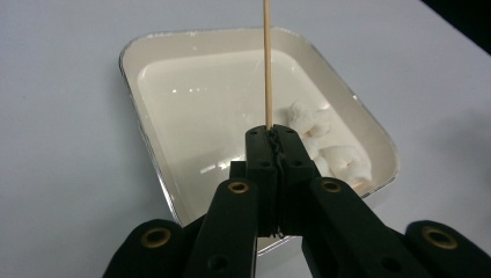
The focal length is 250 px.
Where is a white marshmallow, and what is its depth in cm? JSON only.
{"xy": [300, 115], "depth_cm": 16.5}
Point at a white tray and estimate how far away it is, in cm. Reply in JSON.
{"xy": [193, 72], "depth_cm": 18.4}
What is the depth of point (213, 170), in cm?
14.6
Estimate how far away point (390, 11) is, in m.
0.357
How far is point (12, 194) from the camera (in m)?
0.115
